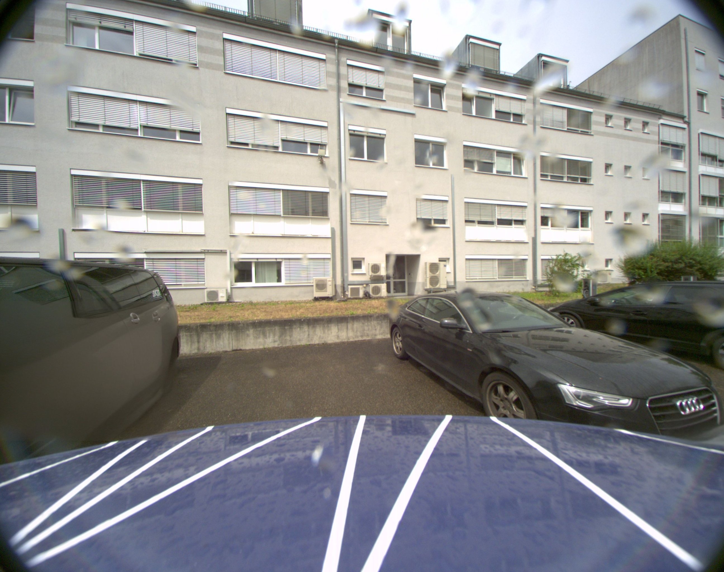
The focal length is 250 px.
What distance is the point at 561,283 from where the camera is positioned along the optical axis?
1042cm

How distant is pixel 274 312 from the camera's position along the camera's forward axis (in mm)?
8691

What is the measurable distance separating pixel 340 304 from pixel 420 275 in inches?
187

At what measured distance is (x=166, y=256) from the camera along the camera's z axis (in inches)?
401

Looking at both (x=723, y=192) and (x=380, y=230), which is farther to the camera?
(x=723, y=192)

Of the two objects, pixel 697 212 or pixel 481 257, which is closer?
pixel 481 257

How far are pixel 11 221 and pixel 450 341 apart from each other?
15117mm

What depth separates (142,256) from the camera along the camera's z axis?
9.96 meters

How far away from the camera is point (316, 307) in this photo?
392 inches

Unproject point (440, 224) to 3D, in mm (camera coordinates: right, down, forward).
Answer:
(4557, -3819, 15061)

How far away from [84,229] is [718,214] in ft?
128

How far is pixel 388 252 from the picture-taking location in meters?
12.5

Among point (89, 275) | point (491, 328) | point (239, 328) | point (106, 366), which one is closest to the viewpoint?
point (106, 366)

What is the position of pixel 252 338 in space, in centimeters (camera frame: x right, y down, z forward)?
(-256, 114, 590)

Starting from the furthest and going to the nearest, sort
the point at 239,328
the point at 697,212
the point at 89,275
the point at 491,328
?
the point at 697,212 > the point at 89,275 > the point at 239,328 > the point at 491,328

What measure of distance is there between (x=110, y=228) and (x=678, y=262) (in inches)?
935

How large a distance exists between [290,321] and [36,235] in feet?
34.0

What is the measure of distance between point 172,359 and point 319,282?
7.07 m

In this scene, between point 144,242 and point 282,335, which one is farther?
point 144,242

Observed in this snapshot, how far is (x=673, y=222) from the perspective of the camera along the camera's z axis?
18.9 m

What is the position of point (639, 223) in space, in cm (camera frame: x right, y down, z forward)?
(1850, -436, 1702)

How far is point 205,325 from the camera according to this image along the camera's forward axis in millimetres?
6487

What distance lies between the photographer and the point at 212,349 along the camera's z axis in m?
5.68
